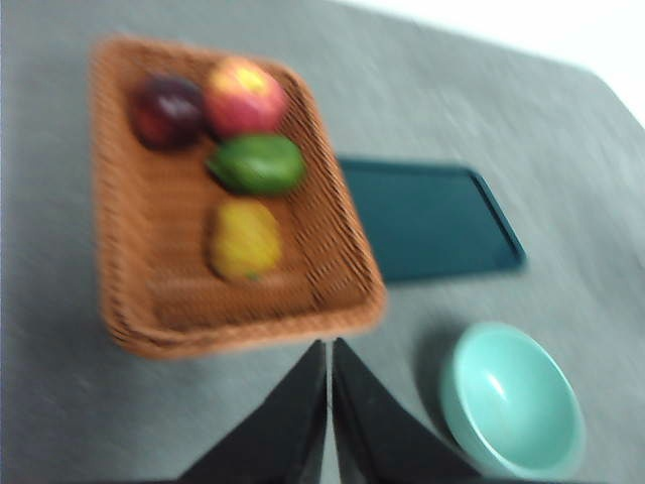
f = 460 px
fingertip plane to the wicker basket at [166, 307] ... 0.192 metres
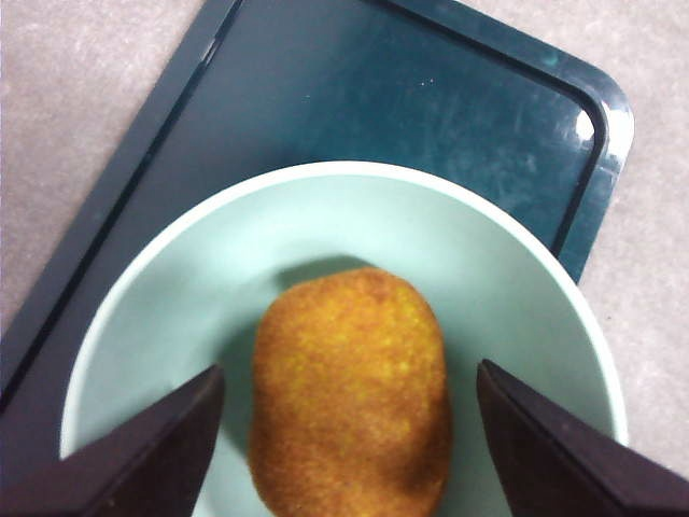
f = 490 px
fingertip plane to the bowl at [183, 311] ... 0.016 metres
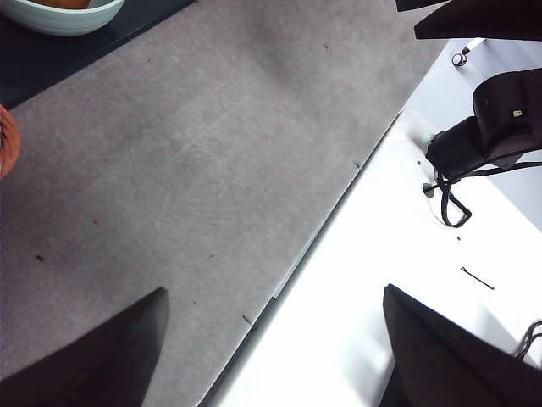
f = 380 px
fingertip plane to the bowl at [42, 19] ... 0.198 metres
